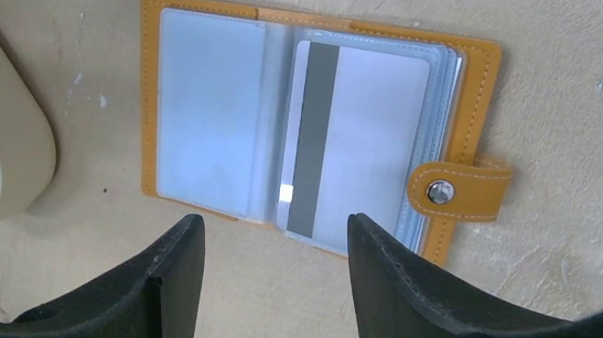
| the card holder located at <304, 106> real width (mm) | 96 |
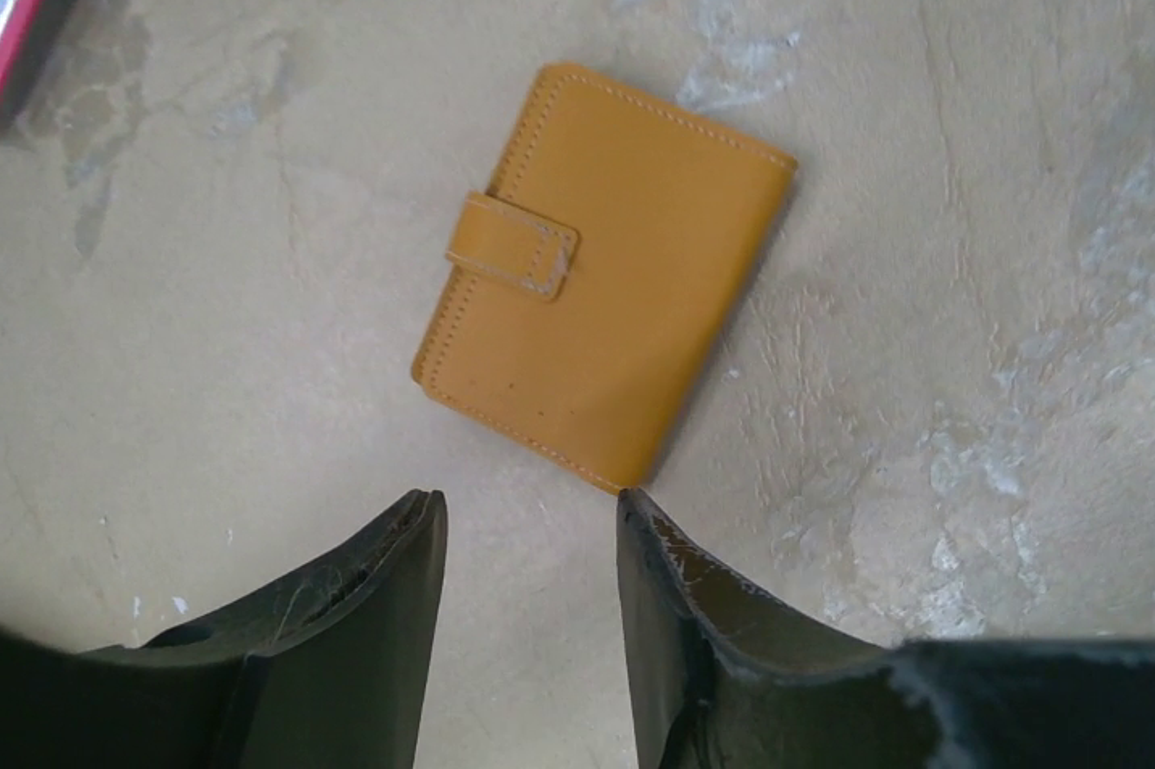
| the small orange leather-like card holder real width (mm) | 80 |
